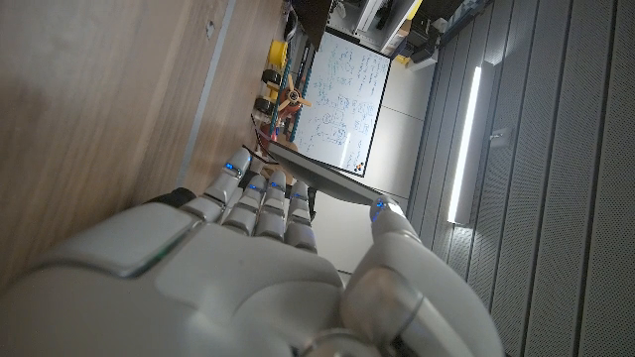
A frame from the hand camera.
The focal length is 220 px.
(1) Check whether the distance from the camera to the point at (394, 51) is below 1.2 m. Return a boolean.
Solution: false
(2) I'd like the distance from the camera to the point at (61, 193).
Solution: About 0.12 m from the camera.
(3) Estimate the distance from the camera to the point at (358, 13).
Solution: Its depth is about 2.10 m.
(4) Is the camera more than 1 m away from the point at (346, 134)? Return a boolean.
Solution: true
(5) Is it the case that the point at (509, 193) lies farther from the camera than the point at (363, 233)? Return a boolean.
Solution: false
(6) How far is the point at (61, 193) located from the point at (363, 233)?
Solution: ~2.44 m
(7) Estimate the camera's range to the point at (383, 96).
Solution: Roughly 2.19 m from the viewpoint.
(8) In three-dimensional space, how far apart are the point at (394, 51) and the point at (509, 193)?
Solution: Just about 1.52 m.
